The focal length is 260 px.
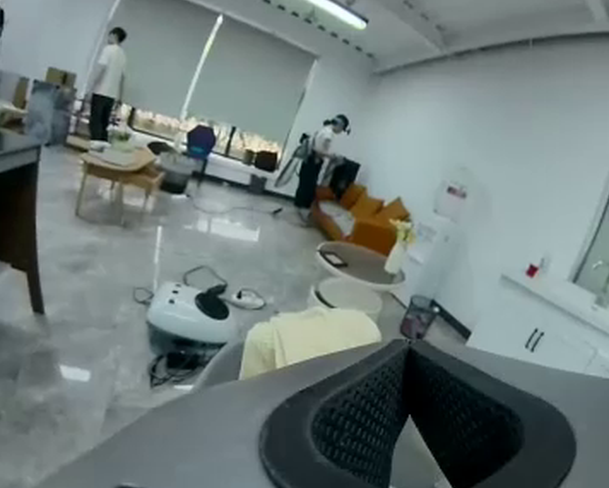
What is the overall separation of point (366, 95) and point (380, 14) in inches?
65.97

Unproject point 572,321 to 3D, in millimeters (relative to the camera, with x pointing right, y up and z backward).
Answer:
(1161, -408, -750)

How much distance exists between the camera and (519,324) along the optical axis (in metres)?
1.009

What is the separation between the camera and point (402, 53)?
9.910 feet

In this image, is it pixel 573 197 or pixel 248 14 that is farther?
pixel 248 14

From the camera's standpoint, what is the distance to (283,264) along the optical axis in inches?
90.56

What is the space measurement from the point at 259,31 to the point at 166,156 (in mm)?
2358

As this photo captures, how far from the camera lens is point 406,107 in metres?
2.967

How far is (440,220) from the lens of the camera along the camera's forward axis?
6.142 feet

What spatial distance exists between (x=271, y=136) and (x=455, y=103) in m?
2.936

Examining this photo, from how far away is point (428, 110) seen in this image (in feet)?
8.346

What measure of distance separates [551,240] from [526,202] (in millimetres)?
355

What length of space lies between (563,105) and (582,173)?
60.1 cm

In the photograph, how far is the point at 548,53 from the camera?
1.150 m

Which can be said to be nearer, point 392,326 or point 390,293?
point 392,326

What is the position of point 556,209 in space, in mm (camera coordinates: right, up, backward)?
(1622, 198, -1154)

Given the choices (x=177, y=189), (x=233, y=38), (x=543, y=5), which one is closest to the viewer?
(x=543, y=5)

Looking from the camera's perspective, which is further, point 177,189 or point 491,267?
point 177,189

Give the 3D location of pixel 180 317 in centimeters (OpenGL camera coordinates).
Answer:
(-52.9, -30.6, -112.7)

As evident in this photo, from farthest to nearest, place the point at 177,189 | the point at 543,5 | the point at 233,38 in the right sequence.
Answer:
the point at 233,38
the point at 177,189
the point at 543,5

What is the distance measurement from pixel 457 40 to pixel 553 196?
83.75 inches

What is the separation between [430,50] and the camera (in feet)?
8.077

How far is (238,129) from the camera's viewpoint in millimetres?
4051
